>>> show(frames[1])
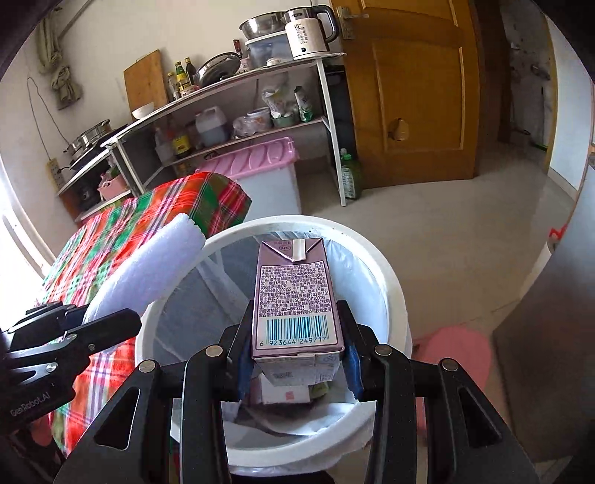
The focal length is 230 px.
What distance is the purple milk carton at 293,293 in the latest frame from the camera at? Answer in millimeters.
about 103 mm
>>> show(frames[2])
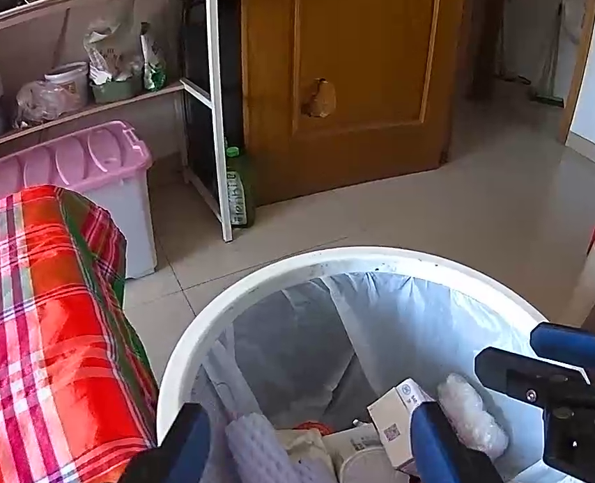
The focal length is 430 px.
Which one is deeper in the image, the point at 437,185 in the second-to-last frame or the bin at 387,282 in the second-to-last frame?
the point at 437,185 in the second-to-last frame
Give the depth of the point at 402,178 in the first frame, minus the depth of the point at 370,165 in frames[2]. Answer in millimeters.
-332 mm
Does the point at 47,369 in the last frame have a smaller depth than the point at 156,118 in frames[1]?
yep
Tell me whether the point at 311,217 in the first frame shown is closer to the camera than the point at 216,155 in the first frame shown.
yep
